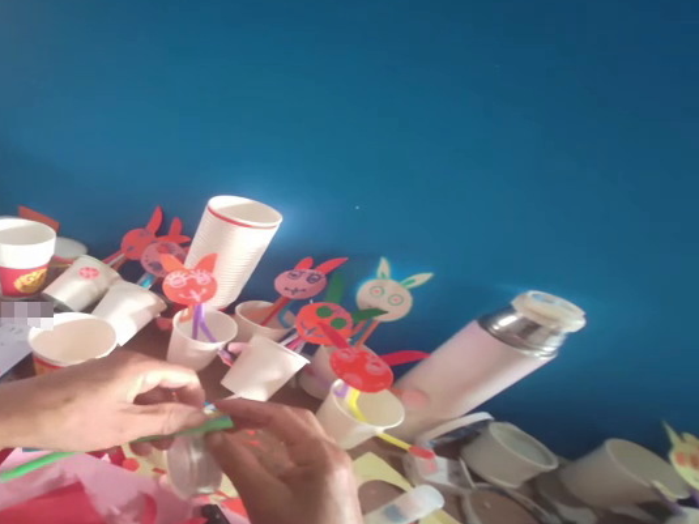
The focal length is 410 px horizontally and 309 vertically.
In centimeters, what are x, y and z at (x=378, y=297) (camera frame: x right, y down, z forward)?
(2.5, 4.8, 45.0)

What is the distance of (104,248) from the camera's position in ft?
1.547

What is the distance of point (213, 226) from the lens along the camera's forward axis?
0.373 meters

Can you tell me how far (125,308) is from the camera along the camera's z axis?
374 mm

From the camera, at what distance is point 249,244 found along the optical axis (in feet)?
1.283

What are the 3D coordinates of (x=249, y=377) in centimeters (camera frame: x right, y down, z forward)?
(-9.4, 14.9, 38.4)

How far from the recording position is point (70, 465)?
258mm

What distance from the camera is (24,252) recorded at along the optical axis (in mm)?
355

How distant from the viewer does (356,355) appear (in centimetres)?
36.4

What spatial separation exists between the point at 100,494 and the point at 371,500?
24.4 cm

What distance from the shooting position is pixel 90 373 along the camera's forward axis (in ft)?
0.563

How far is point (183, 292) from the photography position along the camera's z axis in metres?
0.386

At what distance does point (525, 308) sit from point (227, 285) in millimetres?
251

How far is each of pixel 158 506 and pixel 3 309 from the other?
1.029ft

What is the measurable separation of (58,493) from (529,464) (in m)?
0.423

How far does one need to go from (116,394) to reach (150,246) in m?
0.302

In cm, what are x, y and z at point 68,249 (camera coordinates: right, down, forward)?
(-35.1, -2.6, 44.7)
